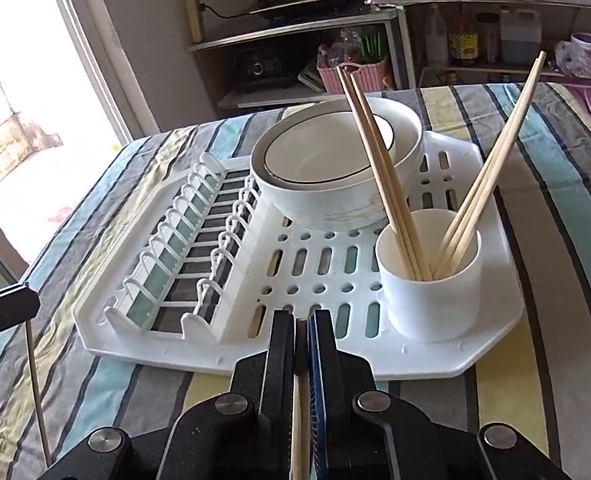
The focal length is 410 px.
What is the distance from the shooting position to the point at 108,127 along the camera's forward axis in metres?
1.25

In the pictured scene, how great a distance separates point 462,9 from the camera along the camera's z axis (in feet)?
3.86

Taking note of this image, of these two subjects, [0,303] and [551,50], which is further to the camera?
[551,50]

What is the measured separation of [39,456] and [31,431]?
0.03m

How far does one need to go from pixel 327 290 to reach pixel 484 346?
0.428 feet

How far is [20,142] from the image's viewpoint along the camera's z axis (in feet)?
10.05

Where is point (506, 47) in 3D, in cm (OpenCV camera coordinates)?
(76.1, -68.5, 119.0)

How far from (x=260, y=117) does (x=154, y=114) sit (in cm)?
77.7

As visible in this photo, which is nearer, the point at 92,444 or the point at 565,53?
the point at 92,444

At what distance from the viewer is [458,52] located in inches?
50.38

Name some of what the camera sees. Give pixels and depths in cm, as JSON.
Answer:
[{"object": "drying rack", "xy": [142, 326], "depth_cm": 32.8}, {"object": "white cup", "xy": [431, 284], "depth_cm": 21.5}]

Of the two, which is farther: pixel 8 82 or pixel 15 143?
pixel 15 143

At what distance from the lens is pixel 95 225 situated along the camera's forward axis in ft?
1.64

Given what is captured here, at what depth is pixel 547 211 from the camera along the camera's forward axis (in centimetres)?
31.7

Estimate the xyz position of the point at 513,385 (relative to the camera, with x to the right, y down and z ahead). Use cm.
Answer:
(14.0, 9.5, 22.2)

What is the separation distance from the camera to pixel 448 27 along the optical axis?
123.7 cm

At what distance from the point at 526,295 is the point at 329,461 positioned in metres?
0.26

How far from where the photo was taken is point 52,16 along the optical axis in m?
0.97
